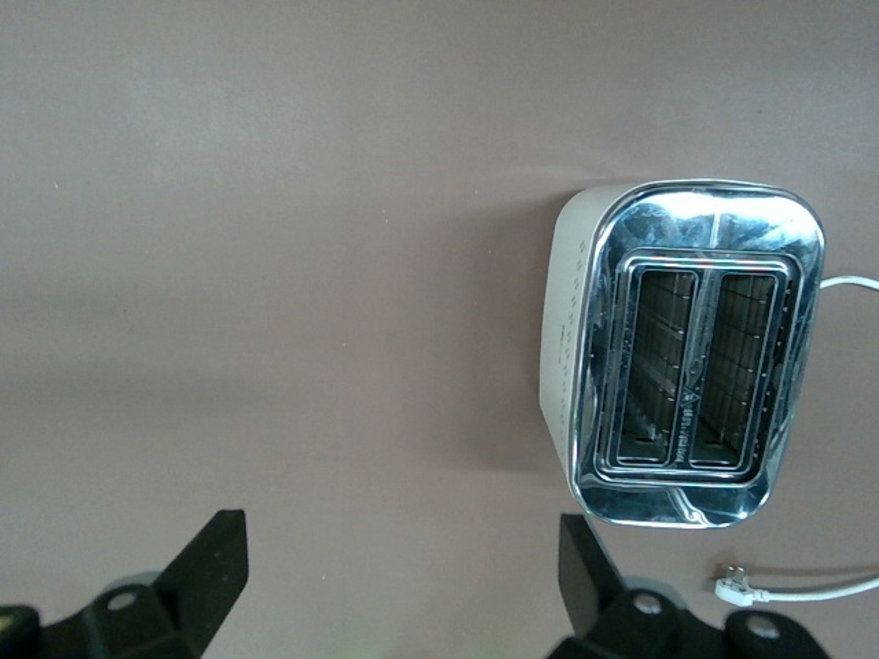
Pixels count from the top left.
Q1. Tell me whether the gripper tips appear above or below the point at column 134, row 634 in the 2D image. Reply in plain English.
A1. In the 2D image, the gripper tips are above the point at column 134, row 634.

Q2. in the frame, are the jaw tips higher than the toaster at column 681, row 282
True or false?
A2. False.

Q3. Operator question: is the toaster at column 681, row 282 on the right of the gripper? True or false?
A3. True

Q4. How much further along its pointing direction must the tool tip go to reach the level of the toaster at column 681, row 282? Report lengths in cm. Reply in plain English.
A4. Projected onto the approach axis, the distance from the fingertips to the toaster at column 681, row 282 comes to 20.4 cm.

